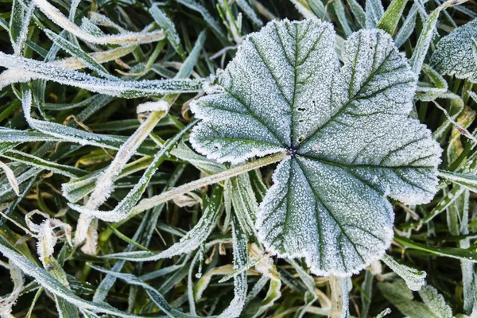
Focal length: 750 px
Please report the distance between the lens and the plant stem at pixel <207, 182>.
A. 8 inches
B. 16 inches
C. 4 inches
D. 32 inches
A
distance from camera to the blade of grass with frost at pixel <130, 150>?
A. 12 inches
B. 25 inches
C. 8 inches
D. 17 inches
C
Straight-line distance, the blade of grass with frost at pixel <130, 150> to the plant stem at pixel <207, 182>? Roughly is fine.
1 inch
